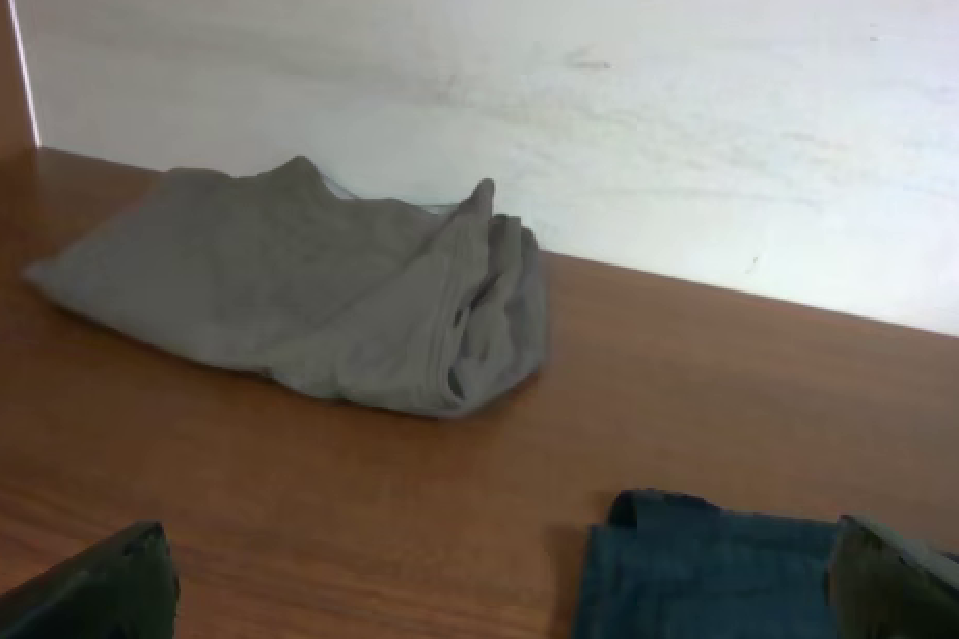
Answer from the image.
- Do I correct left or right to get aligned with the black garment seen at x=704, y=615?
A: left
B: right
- B
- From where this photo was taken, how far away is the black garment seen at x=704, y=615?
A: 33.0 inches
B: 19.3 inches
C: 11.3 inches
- C
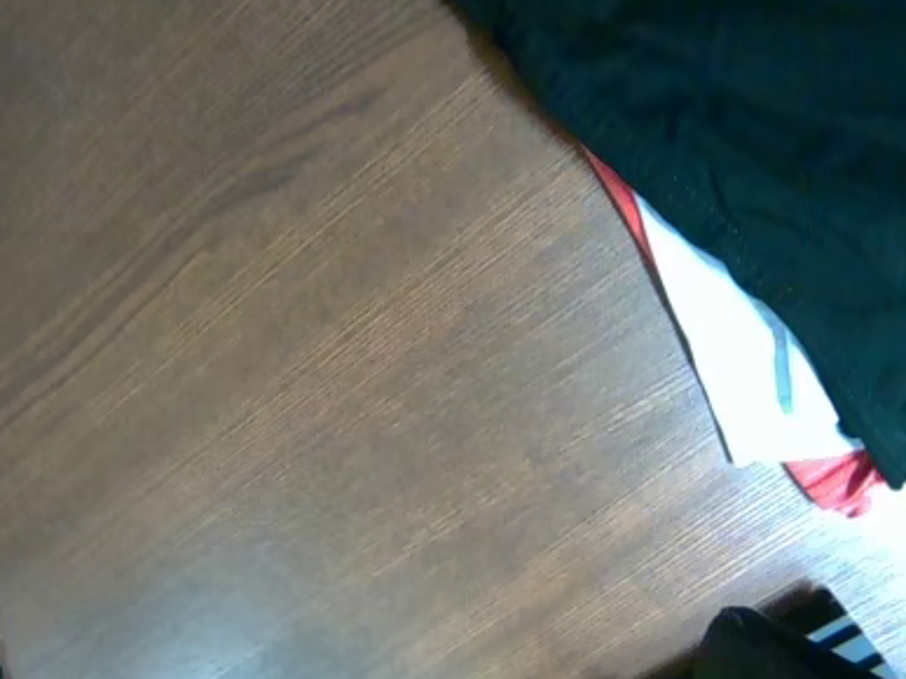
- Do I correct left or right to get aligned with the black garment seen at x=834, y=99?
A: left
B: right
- B
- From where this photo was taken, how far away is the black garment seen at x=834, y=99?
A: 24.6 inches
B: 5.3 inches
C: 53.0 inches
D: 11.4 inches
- D
